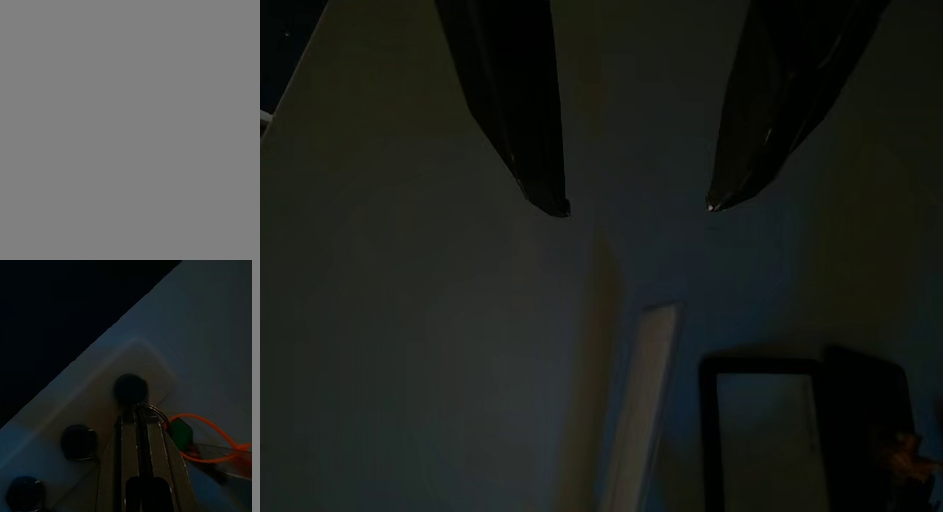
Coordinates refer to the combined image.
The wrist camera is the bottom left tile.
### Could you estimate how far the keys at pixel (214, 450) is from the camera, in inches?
Around 4.1 inches

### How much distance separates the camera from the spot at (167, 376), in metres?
Around 0.125 metres

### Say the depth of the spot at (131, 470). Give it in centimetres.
Around 6.8 centimetres

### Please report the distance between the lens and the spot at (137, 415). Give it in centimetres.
Around 9.7 centimetres

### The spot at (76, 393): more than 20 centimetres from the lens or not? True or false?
False

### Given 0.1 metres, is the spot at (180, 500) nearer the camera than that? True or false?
True

